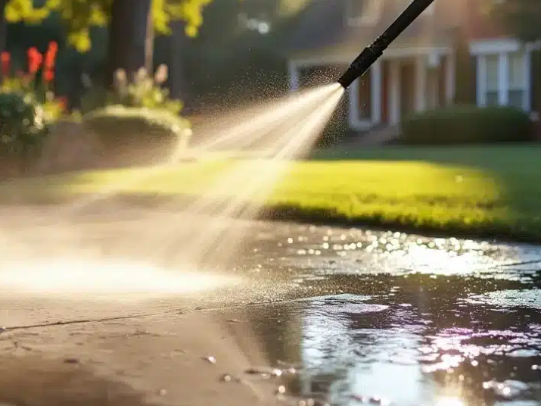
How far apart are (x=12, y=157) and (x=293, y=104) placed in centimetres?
638

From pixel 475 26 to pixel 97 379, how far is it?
31373 millimetres

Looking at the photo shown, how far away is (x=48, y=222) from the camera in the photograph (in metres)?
5.49

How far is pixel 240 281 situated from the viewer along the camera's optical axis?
3279 millimetres

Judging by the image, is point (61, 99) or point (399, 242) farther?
point (61, 99)

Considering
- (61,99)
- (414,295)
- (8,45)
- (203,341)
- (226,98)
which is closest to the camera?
(203,341)

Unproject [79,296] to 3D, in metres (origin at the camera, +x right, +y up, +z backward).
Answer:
(-0.50, -0.25, -2.95)

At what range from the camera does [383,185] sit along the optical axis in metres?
8.86

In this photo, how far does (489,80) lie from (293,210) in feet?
88.1

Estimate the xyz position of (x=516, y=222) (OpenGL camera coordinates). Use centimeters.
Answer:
(117, -9, -526)

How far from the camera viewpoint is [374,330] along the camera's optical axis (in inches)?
95.3

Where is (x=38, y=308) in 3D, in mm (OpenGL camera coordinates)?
(-566, -257, -2726)

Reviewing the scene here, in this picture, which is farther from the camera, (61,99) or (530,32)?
(530,32)

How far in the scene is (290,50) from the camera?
36.6m

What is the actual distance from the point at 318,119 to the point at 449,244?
77 centimetres

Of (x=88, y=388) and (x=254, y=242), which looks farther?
(x=254, y=242)

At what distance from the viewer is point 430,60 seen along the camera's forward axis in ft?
109

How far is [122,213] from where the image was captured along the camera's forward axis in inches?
238

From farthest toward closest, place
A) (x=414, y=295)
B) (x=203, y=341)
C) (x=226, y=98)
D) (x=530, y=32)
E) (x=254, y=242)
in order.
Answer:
(x=226, y=98), (x=530, y=32), (x=254, y=242), (x=414, y=295), (x=203, y=341)

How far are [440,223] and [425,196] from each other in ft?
6.96

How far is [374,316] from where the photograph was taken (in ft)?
8.58

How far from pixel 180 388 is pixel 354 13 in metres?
34.0

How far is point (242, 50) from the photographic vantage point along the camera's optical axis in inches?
1883
